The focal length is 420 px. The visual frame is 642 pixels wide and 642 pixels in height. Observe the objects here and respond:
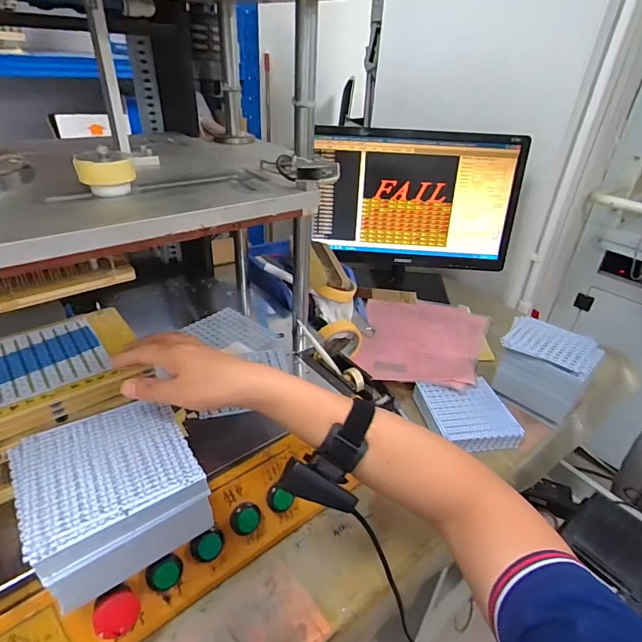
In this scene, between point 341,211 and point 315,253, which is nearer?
point 315,253

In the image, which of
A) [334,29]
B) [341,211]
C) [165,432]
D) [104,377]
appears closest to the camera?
[165,432]

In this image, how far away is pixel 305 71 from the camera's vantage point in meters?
0.478

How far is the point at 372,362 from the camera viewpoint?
0.732 m

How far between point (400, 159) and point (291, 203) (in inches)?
19.19

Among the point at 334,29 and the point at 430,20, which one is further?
the point at 334,29

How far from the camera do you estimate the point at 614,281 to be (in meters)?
1.233

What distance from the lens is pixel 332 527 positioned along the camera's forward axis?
49.2 centimetres

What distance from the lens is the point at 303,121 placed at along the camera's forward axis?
50.6cm

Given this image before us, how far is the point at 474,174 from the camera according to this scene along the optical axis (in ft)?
2.739

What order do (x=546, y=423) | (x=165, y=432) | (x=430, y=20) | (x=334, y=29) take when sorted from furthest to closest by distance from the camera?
(x=334, y=29)
(x=430, y=20)
(x=546, y=423)
(x=165, y=432)

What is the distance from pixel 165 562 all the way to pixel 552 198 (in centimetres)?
93.4

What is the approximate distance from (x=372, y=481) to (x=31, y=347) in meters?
0.394

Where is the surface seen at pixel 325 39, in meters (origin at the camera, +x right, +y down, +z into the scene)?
(0.025, -1.350, 2.023)

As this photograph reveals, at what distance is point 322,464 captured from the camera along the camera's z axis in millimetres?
380

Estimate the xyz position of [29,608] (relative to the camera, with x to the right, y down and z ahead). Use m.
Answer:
(-0.232, 0.229, 0.340)

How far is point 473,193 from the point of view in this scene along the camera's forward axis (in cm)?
84.9

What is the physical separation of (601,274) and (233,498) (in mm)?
1240

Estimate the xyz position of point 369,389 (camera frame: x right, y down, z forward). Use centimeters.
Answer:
(7.1, 9.9, 60.6)

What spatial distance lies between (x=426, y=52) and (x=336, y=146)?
0.415 m

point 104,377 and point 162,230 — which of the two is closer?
point 162,230

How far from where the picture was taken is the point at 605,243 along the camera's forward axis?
114.2cm

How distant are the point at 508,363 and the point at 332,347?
0.304 m
